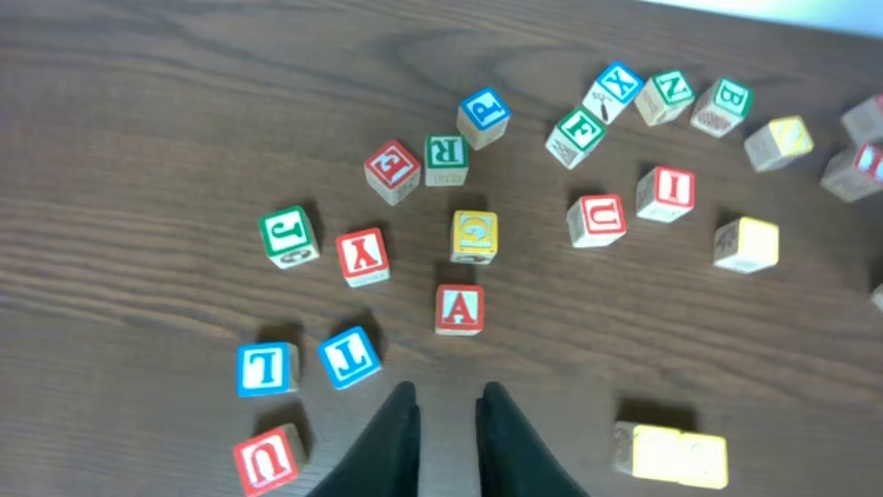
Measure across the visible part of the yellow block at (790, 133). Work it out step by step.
True size ≈ 3.2 cm
Opposite edges: (782, 117), (800, 153)
Size in pixels = √((800 - 782)² + (153 - 117)²) = 40 px
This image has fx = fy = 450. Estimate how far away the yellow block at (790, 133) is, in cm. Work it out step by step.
Depth = focal length × true size / size in pixels = 450 × 3.2 / 40 = 36.0 cm
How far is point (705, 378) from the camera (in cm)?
32.5
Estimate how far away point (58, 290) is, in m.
0.307
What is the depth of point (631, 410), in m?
0.315
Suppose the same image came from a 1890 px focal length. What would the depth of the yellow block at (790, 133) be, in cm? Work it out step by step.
Depth = focal length × true size / size in pixels = 1890 × 3.2 / 40 = 151.2 cm
